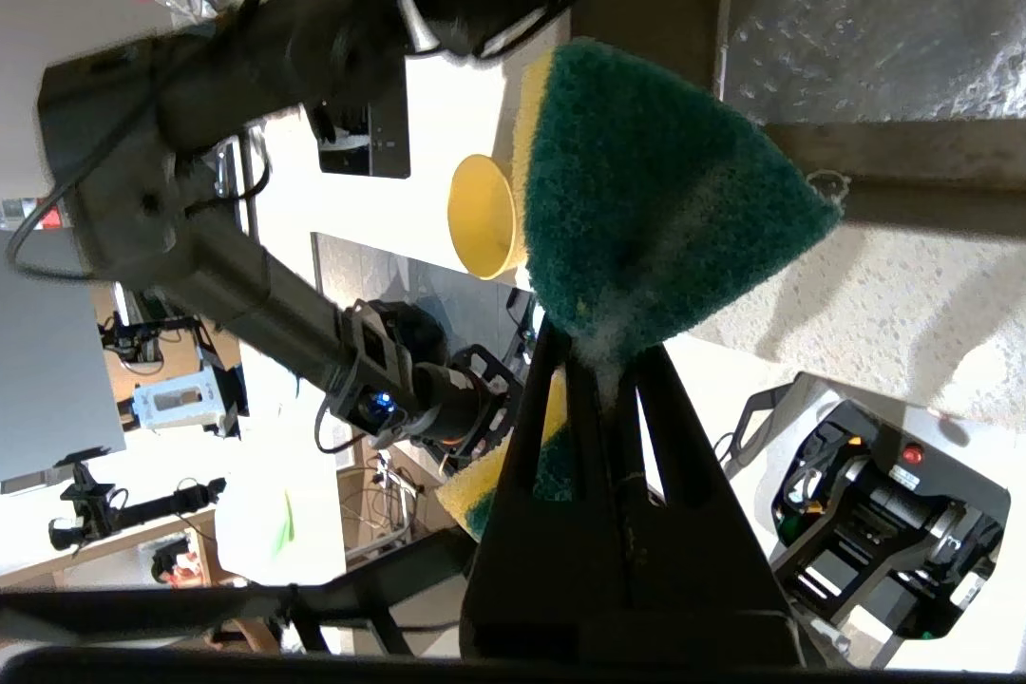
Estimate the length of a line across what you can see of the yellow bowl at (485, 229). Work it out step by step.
Real size ≈ 11.9 cm
Edges: (467, 157), (497, 276)
Size in the image = √((497 - 467)² + (276 - 157)²) = 123 px
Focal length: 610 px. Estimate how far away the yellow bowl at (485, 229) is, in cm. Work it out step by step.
Distance = focal length · real size / size in the image = 610 · 11.9 / 123 = 59.0 cm
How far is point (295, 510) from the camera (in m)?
1.58
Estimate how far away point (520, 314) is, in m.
2.06
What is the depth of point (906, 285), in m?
0.35
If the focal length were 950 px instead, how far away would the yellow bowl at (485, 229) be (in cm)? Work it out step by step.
Distance = focal length · real size / size in the image = 950 · 11.9 / 123 = 91.9 cm
